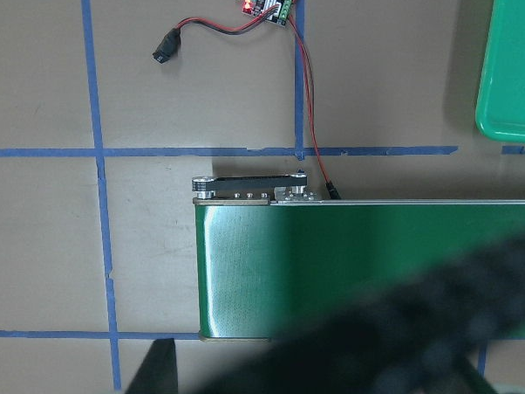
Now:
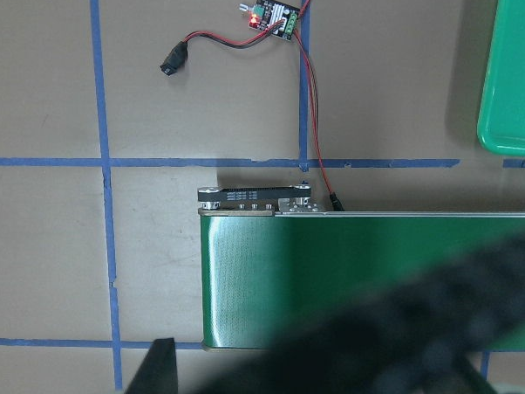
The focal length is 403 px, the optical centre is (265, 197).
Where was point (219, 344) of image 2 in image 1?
[216, 334]
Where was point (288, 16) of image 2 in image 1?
[282, 1]
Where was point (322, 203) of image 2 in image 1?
[318, 192]
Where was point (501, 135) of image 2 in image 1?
[500, 121]
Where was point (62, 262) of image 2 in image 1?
[57, 254]
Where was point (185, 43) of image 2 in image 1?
[178, 29]
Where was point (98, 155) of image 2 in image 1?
[92, 146]
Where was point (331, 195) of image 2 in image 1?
[328, 183]
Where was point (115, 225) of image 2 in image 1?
[110, 216]
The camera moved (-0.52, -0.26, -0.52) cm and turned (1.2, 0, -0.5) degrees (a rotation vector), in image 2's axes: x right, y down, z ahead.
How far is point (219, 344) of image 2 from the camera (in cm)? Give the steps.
Same point in image 1: (216, 334)
Lens distortion: small
With the camera's turn undone = (216, 334) rotated by (-1.2, 0, 0.5) degrees = (214, 343)
Shift in x = 214 - 219 = -5 px, too small to triangulate
Depth by eye: about 45.0 cm
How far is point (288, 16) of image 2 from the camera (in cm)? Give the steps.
Same point in image 1: (282, 1)
Lens distortion: small
With the camera's turn undone = (282, 1) rotated by (-1.2, 0, 0.5) degrees = (283, 11)
Shift in x = 283 - 288 = -5 px, too small to triangulate
Depth by eye: about 45.3 cm
